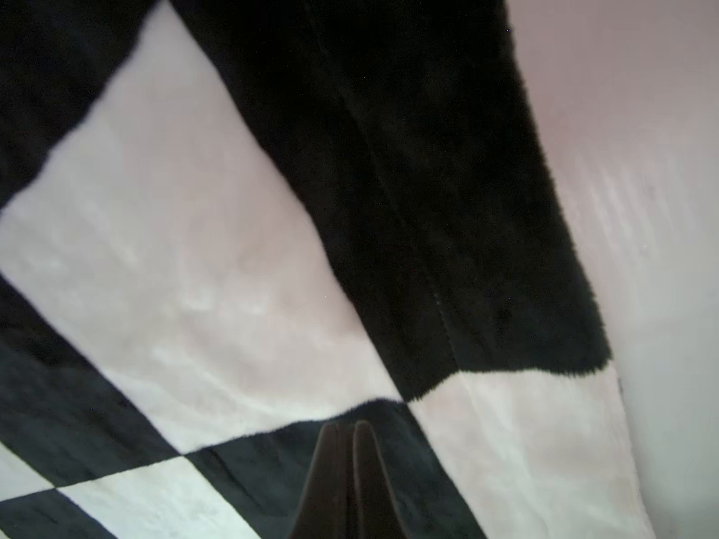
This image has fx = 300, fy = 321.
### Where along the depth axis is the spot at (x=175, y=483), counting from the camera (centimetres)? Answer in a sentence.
Along the camera's viewing axis, the spot at (x=175, y=483) is 20.3 cm out.

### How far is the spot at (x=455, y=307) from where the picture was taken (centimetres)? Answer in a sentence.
From the lens, the spot at (x=455, y=307) is about 11.0 cm away.

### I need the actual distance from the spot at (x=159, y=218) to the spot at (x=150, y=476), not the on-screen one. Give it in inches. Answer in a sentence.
Taking depth into account, the spot at (x=159, y=218) and the spot at (x=150, y=476) are 7.3 in apart.

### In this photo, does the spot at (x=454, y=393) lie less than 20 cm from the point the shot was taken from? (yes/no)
Yes

